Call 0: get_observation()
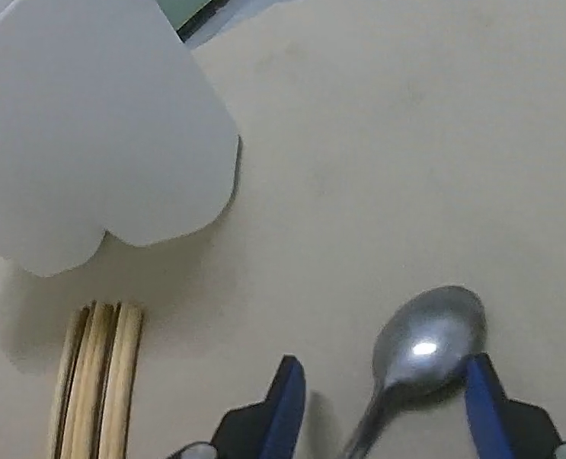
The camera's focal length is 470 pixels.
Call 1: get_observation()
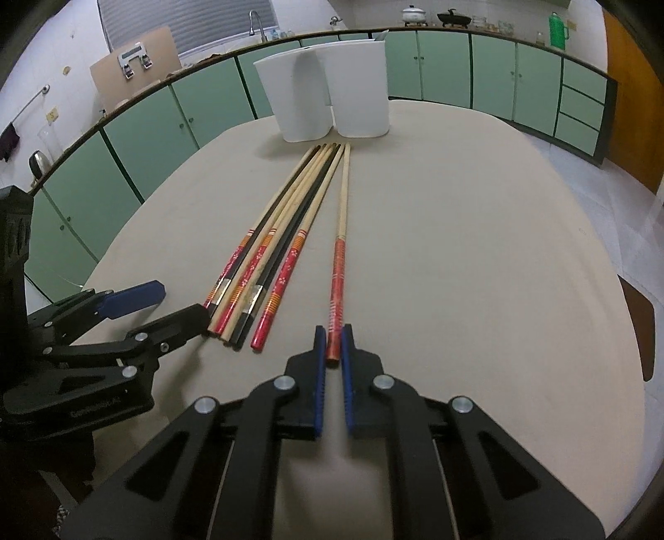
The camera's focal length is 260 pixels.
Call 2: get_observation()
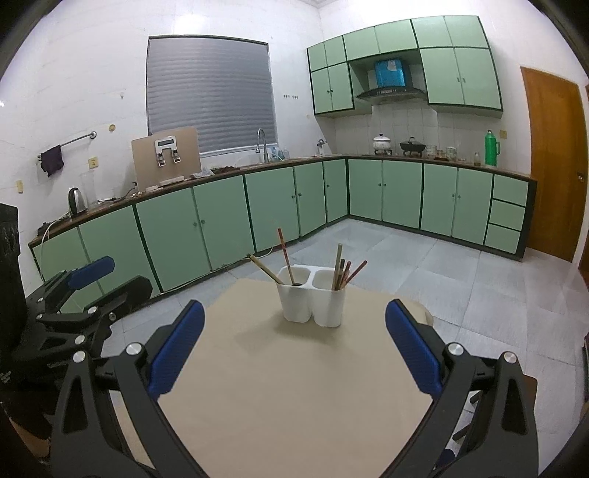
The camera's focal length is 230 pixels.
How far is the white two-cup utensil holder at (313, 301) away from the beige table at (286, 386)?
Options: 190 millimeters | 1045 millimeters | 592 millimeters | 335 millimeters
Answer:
190 millimeters
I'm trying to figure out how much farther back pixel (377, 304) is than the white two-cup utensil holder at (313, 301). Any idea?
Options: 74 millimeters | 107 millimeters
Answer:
74 millimeters
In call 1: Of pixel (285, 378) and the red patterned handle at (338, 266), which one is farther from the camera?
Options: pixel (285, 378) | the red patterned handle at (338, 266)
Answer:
the red patterned handle at (338, 266)
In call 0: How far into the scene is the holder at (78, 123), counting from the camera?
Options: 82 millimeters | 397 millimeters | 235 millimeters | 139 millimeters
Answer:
139 millimeters
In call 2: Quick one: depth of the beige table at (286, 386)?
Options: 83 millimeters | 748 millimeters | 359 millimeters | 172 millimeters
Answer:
359 millimeters
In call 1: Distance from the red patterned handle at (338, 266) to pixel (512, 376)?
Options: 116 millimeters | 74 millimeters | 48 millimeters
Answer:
116 millimeters
